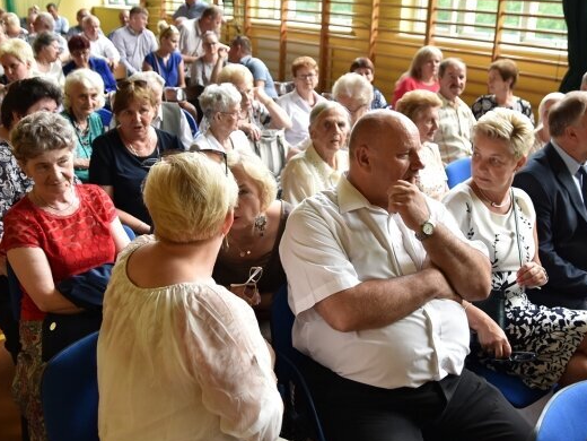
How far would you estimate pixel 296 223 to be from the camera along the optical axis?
75.0 inches

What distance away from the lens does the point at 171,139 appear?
350cm

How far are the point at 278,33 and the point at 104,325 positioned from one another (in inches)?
388

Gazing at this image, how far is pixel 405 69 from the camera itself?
8302 mm

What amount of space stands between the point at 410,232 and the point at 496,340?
58cm

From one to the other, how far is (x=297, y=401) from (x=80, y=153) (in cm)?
246

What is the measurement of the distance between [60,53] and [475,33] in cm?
511

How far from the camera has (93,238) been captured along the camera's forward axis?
7.44 feet

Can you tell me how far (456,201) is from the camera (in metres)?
2.42

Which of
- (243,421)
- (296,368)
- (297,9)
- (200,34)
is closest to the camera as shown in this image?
(243,421)

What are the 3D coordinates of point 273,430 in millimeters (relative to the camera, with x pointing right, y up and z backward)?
(-42, -450, -1283)

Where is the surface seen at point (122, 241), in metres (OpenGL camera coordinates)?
(-0.68, -0.08, -2.36)

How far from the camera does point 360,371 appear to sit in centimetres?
181

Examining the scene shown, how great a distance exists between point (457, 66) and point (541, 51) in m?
2.91

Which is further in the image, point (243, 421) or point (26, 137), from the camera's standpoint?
point (26, 137)

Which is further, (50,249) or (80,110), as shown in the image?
(80,110)

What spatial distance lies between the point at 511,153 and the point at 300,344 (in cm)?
117

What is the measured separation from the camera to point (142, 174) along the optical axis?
3173mm

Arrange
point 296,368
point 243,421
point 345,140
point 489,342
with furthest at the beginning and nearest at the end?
point 345,140 → point 489,342 → point 296,368 → point 243,421

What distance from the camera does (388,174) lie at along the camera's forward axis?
1935mm

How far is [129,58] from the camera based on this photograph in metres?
8.18

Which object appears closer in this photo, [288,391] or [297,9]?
[288,391]

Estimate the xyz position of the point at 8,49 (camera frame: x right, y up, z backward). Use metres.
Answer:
(-1.99, 1.19, -4.13)
